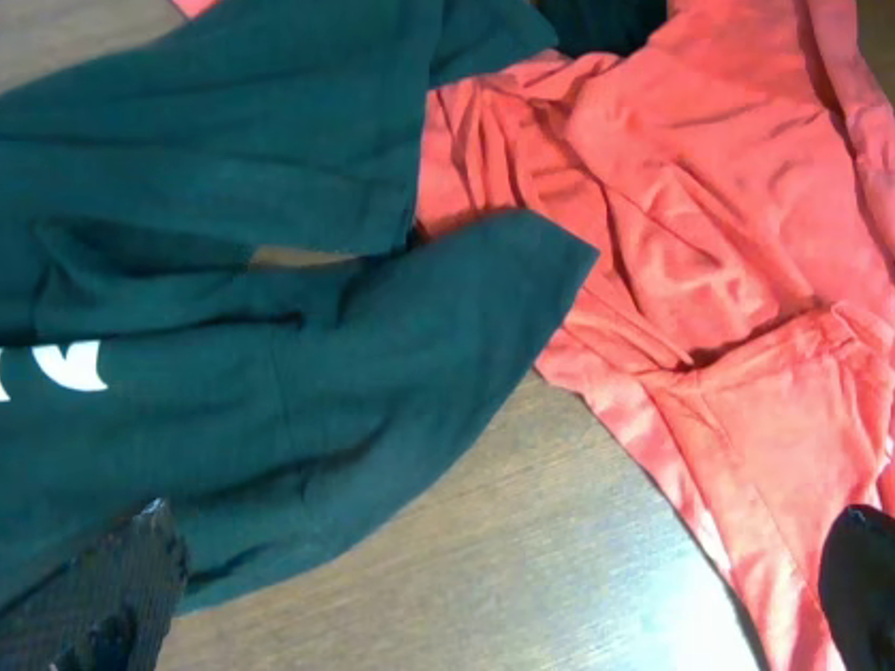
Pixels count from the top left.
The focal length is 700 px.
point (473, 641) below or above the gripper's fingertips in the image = below
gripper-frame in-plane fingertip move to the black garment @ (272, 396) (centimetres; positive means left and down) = [+13, +14]
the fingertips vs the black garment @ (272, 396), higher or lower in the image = lower
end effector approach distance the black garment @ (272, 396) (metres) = 0.25
